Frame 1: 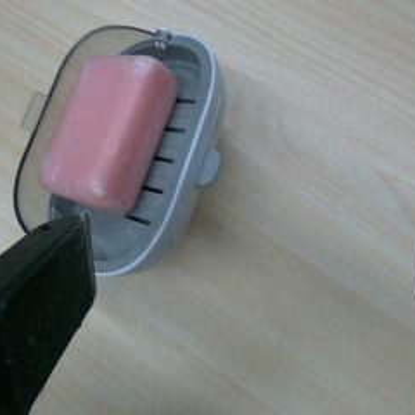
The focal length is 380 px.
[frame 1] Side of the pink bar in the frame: left.
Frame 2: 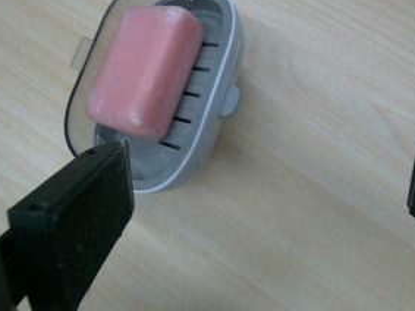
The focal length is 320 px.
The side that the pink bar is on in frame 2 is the left.
